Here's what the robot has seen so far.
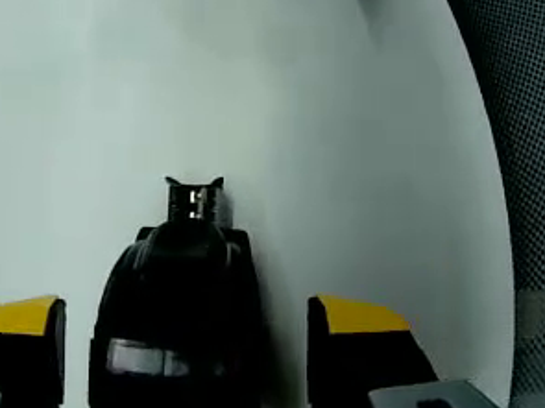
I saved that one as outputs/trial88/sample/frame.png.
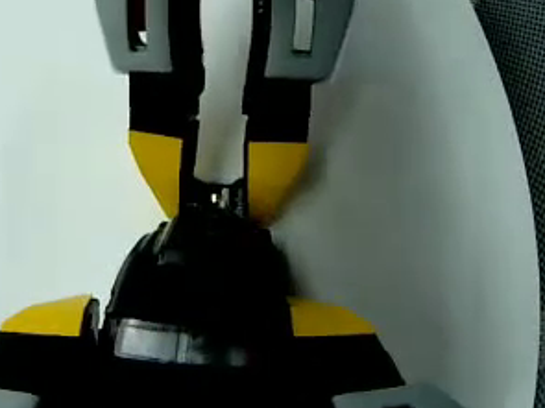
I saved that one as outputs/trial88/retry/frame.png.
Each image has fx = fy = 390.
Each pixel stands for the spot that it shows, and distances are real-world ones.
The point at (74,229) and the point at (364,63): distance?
17.2 centimeters.
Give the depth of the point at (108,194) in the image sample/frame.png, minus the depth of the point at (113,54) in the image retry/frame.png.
5.4 centimeters.
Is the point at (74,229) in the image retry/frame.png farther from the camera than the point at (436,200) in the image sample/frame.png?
No.
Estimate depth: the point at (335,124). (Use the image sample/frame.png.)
19.5 centimeters.
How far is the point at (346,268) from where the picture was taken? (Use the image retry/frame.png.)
17.2 centimeters.
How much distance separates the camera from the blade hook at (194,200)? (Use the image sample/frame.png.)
16.2 centimeters.
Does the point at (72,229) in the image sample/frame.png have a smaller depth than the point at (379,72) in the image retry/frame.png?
Yes.
